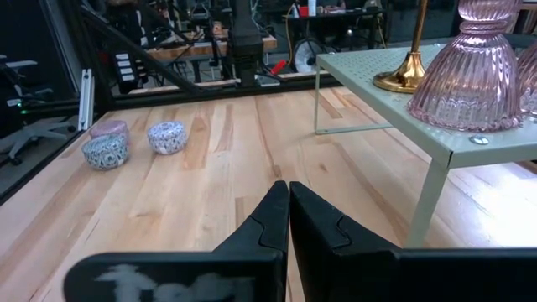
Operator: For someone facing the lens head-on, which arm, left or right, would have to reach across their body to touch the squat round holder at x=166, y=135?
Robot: Left
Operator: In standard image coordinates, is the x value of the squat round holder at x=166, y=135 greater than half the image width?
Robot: No
